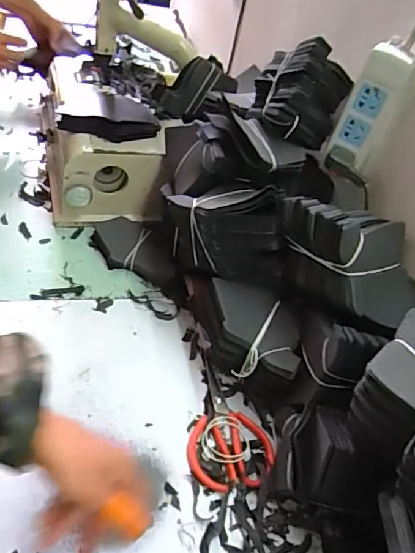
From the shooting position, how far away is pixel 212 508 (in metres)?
0.55

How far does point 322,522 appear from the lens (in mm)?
567

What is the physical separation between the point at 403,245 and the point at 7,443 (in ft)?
1.57

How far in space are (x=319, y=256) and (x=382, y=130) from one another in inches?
7.89

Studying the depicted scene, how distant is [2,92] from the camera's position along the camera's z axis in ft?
3.44

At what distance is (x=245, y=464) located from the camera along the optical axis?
585 mm

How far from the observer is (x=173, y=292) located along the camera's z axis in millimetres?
755

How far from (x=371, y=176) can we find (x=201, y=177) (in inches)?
9.39

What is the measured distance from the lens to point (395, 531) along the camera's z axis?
426 mm

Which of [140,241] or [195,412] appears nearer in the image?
[195,412]

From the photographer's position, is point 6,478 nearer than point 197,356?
Yes

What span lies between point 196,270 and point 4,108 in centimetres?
64.7

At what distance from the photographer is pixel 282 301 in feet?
2.13

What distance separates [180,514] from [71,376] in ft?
0.73

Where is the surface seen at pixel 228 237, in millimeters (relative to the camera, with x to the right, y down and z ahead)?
(26, -51, 609)

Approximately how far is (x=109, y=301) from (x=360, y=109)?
1.439 ft

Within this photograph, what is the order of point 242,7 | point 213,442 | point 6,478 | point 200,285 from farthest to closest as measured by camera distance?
point 242,7, point 200,285, point 213,442, point 6,478

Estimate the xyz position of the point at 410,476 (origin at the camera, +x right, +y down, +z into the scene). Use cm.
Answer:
(17.3, 17.2, 41.2)

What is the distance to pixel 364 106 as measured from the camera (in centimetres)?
61.0

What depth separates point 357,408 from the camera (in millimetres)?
492

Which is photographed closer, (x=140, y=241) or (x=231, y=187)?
(x=231, y=187)

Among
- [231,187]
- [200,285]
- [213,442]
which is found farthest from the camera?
[200,285]

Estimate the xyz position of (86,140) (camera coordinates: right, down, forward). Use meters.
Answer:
(-0.196, -0.220, 0.751)
